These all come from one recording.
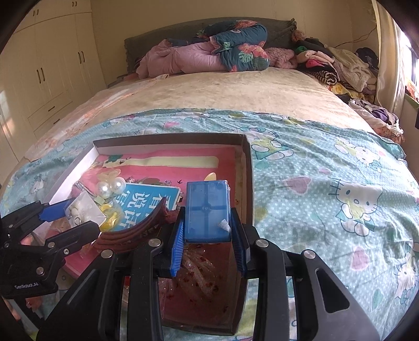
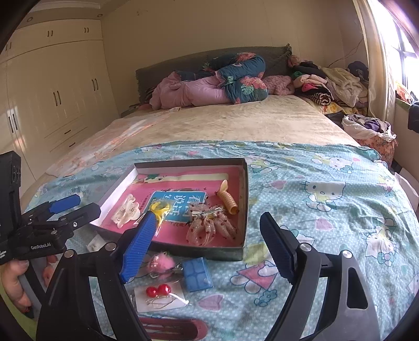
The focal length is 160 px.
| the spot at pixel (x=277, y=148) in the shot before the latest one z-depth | 0.242 meters |
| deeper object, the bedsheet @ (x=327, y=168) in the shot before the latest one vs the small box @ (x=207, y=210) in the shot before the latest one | the bedsheet |
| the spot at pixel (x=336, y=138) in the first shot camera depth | 0.251 meters |
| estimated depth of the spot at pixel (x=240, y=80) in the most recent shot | 1.071 meters |
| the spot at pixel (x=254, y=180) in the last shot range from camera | 0.339 meters |
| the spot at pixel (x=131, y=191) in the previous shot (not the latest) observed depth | 0.201 meters |
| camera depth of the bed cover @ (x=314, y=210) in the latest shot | 0.228 meters |
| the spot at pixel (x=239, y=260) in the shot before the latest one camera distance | 0.075 meters |
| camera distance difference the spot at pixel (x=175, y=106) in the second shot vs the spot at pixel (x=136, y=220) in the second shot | 1.031 meters |
